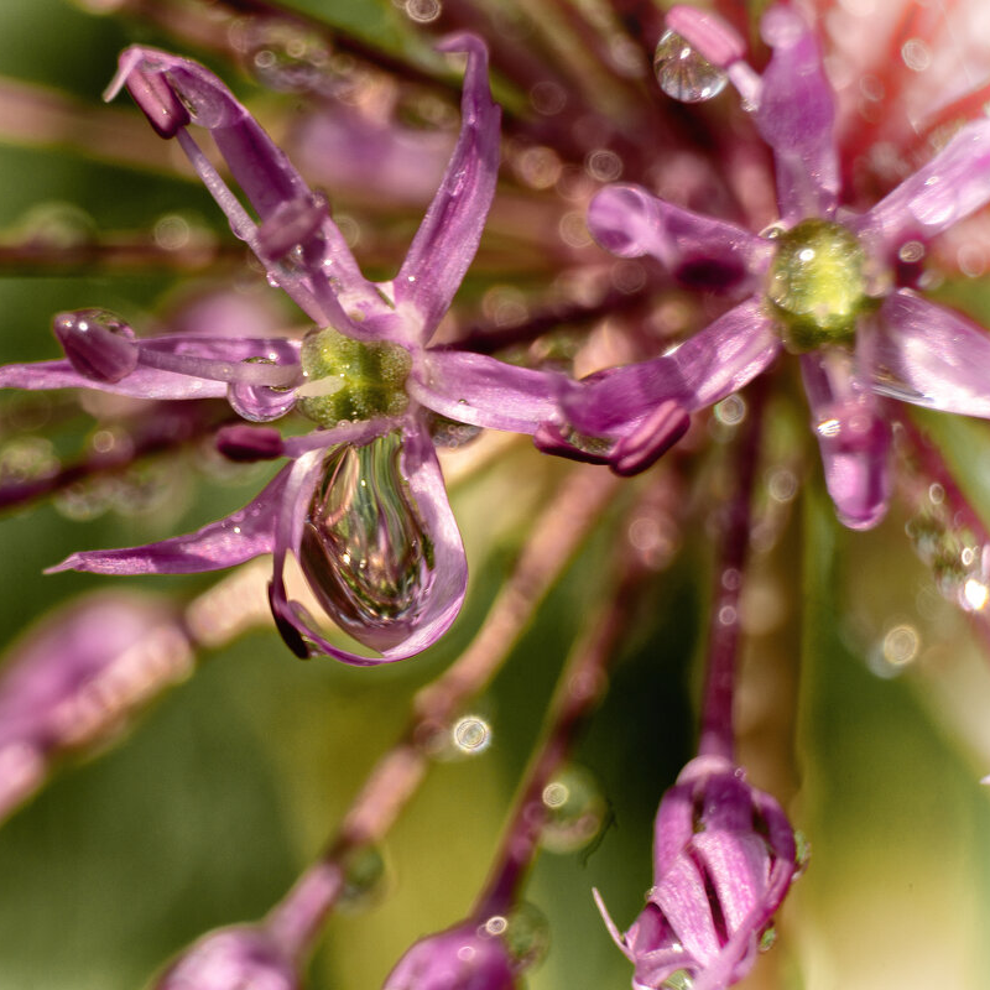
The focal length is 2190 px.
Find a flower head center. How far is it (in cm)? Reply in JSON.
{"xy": [816, 284], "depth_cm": 5.0}
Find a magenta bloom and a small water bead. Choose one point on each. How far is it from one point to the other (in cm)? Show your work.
Magenta bloom: at (327, 374), depth ≈ 5.1 cm
Small water bead: at (368, 543), depth ≈ 5.0 cm
Gap across the image ≈ 0.4 cm
Depth gap = 5.1 - 5.0 = 0.1 cm
Total distance = √(gap across the image² + depth gap²) = √(0.4² + 0.1²) = 0.4 cm
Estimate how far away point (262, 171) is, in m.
0.049
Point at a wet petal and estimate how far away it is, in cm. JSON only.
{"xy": [67, 379], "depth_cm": 4.9}
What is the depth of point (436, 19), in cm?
7.2
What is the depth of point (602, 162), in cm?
7.5
